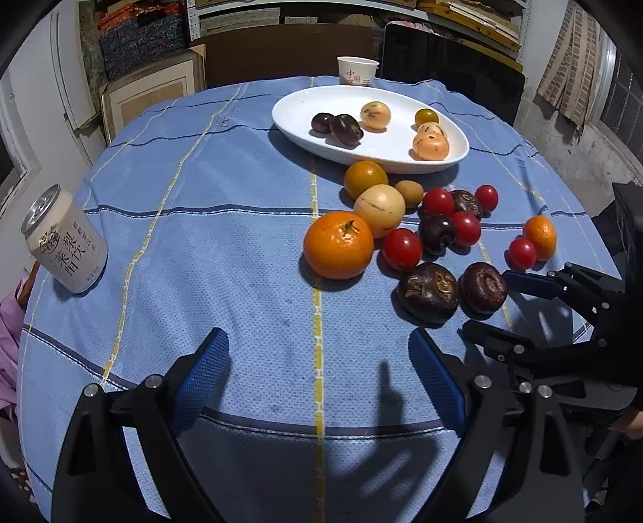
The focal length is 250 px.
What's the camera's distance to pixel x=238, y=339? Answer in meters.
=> 0.14 m.
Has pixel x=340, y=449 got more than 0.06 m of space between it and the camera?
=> Yes.
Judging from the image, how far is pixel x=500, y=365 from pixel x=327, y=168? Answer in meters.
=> 0.24 m.
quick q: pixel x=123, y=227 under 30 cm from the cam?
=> Yes.
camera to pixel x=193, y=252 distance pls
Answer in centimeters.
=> 18 cm.
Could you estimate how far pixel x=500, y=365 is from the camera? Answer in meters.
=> 0.13 m.
